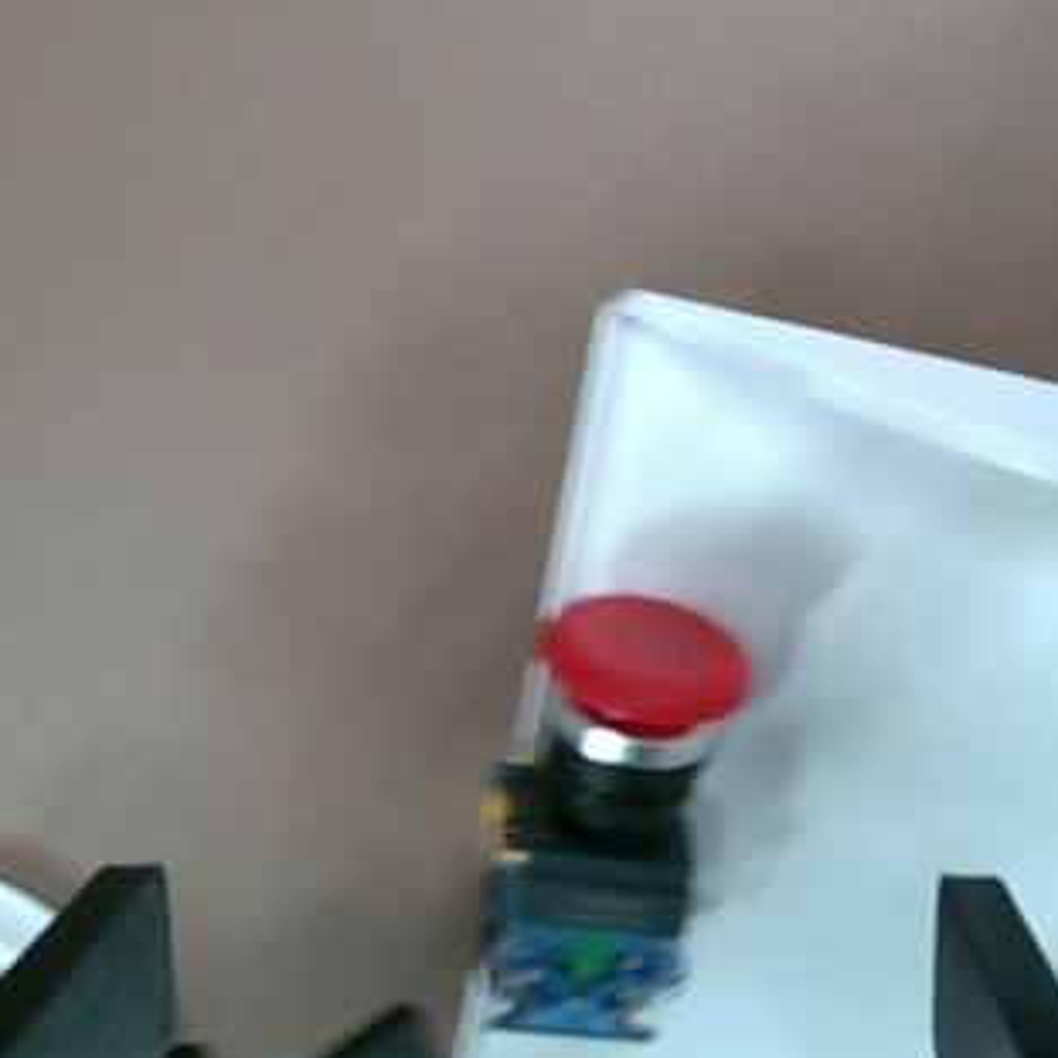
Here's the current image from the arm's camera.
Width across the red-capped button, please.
1.4 inches
